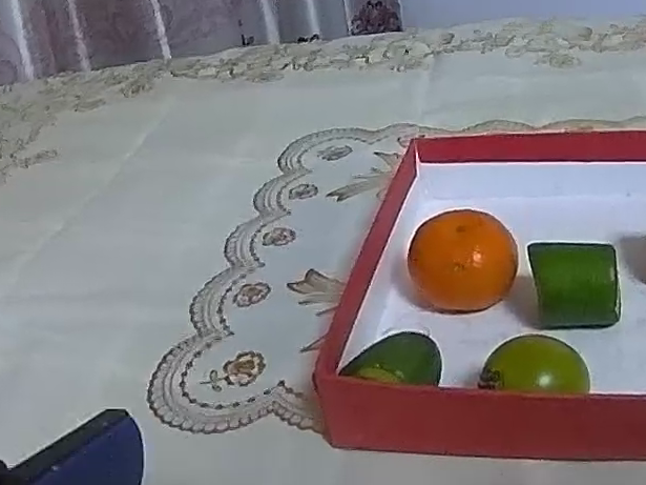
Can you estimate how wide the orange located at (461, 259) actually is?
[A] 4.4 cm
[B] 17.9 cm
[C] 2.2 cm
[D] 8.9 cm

[A] 4.4 cm

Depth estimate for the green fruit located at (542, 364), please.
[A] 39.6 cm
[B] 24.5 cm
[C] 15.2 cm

[B] 24.5 cm

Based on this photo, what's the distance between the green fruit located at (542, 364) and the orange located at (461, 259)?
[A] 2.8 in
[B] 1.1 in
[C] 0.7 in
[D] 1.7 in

[A] 2.8 in

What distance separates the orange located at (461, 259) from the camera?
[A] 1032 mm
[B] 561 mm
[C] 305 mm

[C] 305 mm

